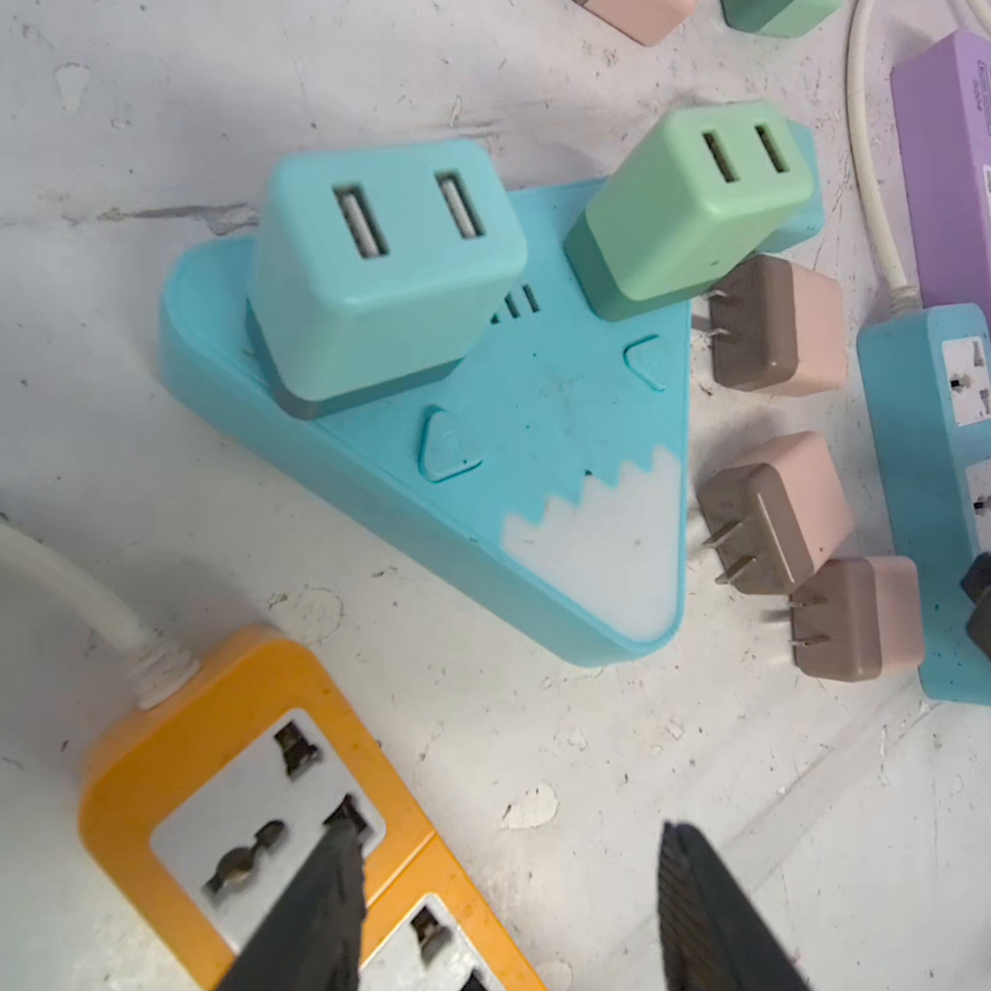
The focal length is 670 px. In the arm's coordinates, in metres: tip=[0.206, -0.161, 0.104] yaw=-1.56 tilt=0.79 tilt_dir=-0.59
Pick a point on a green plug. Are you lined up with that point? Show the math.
Green plug: at (713, 179)
Going straight down, the gripper lands at: (381, 777)
Error right in the picture: about 0.050 m
Error up in the picture: about 0.116 m
Picture right, in the arm's axes = (cos(yaw), sin(yaw)) = (cos(-1.56), sin(-1.56)) = (0.011, -1.000)
Picture up, in the arm's axes = (-sin(yaw), cos(yaw)) = (1.000, 0.011)
Move = error right * picture right + error up * picture up = 0.050 * (0.011, -1.000) + 0.116 * (1.000, 0.011) = (0.117, -0.049) m
New position = tip + move = (0.206, -0.161) + (0.117, -0.049) = (0.323, -0.210) m
Length of the move = sqrt(0.117^2 + (-0.049)^2) = 0.127 m
Lined up (within 0.02 m)? 0.127 >= 0.02, so no
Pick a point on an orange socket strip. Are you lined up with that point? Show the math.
Orange socket strip: at (163, 755)
Going straight down, the gripper lands at: (381, 777)
Error right in the picture: about -0.042 m
Error up in the picture: about 0.008 m
Picture right, in the arm's axes = (cos(yaw), sin(yaw)) = (cos(-1.56), sin(-1.56)) = (0.011, -1.000)
Picture up, in the arm's axes = (-sin(yaw), cos(yaw)) = (1.000, 0.011)
Move = error right * picture right + error up * picture up = -0.042 * (0.011, -1.000) + 0.008 * (1.000, 0.011) = (0.008, 0.042) m
New position = tip + move = (0.206, -0.161) + (0.008, 0.042) = (0.214, -0.119) m
Length of the move = sqrt(0.008^2 + 0.042^2) = 0.043 m
Lined up (within 0.02 m)? 0.043 >= 0.02, so no
